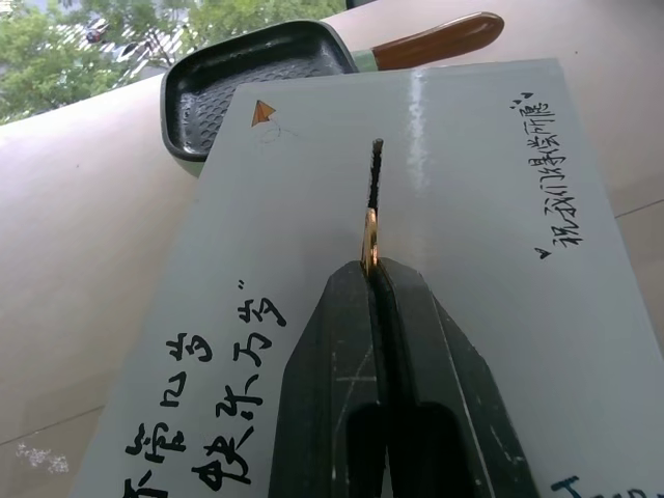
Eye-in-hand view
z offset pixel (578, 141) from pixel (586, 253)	2 cm
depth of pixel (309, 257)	12 cm
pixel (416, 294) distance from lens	8 cm
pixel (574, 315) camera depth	10 cm
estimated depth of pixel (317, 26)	34 cm
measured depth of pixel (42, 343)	28 cm
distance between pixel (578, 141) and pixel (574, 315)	6 cm
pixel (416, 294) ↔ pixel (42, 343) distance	30 cm
